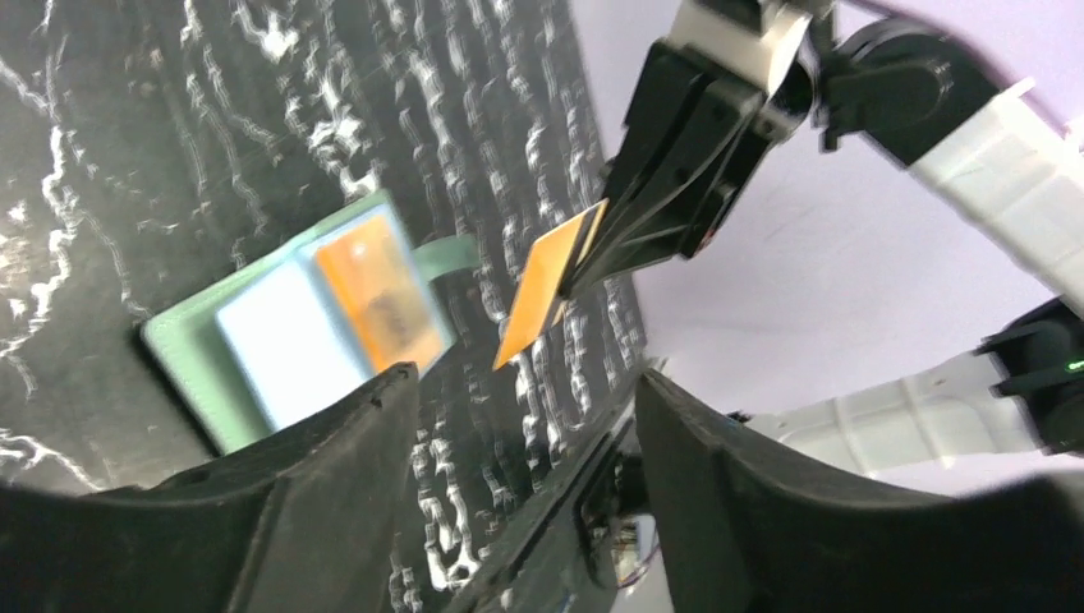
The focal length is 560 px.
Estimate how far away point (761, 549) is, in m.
0.069
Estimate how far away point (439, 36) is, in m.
0.407
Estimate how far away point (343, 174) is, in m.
0.296
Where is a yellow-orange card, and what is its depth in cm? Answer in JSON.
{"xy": [363, 264], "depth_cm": 28.0}
